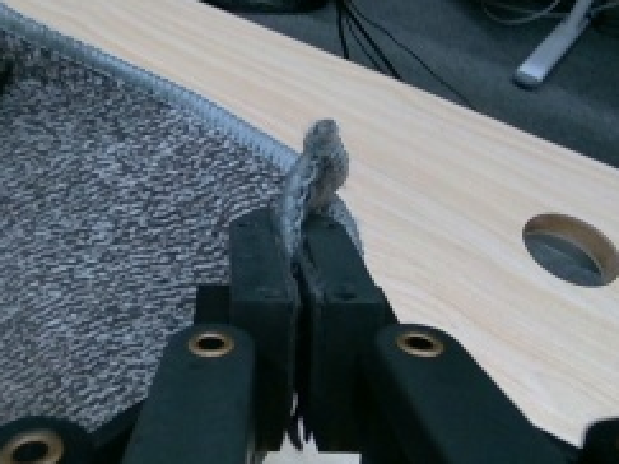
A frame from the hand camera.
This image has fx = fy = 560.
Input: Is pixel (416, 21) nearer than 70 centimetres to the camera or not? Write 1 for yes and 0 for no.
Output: 0
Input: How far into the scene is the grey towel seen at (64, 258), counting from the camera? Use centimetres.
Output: Looks like 13.4 centimetres.
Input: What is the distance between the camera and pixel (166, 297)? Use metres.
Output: 0.117 metres.
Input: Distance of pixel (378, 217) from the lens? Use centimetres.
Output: Pixel (378, 217) sits about 31.2 centimetres away.
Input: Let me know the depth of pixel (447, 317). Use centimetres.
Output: Close to 27.5 centimetres.
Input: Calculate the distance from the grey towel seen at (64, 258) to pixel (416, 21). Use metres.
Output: Around 1.760 metres.
